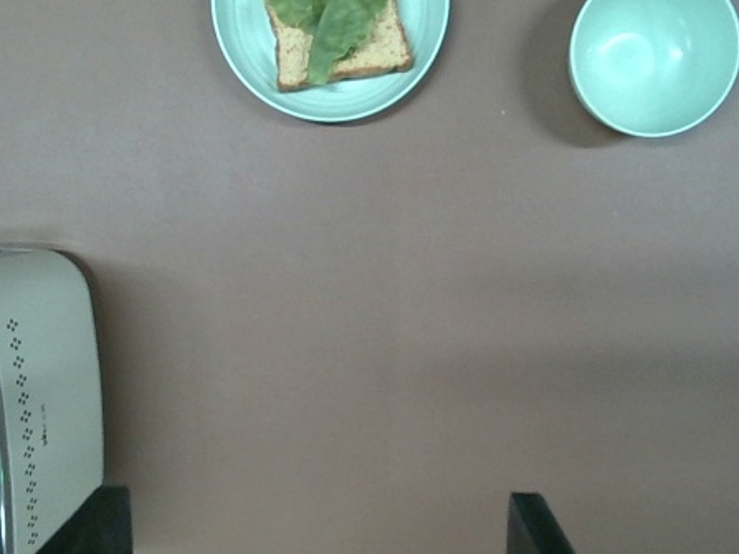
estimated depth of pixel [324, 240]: 22.8 inches.
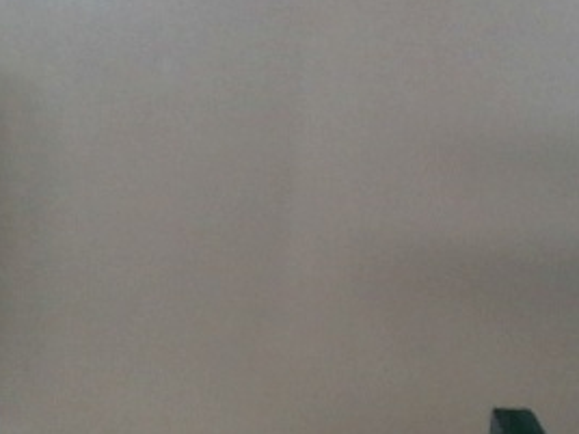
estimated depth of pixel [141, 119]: 23.4 inches.
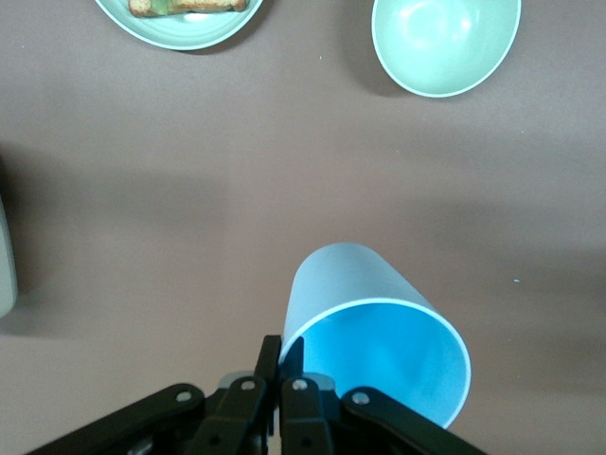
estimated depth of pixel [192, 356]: 21.1 inches.
